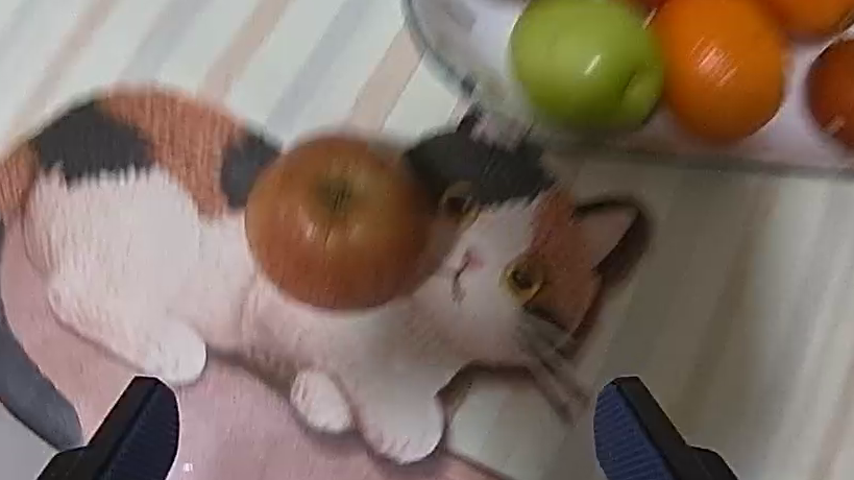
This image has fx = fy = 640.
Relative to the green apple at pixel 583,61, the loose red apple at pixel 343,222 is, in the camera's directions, 79 millimeters left, 54 millimeters down and 13 millimeters back.
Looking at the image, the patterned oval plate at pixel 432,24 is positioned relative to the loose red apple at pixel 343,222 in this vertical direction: up.
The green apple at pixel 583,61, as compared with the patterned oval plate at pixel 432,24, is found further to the right in the image.
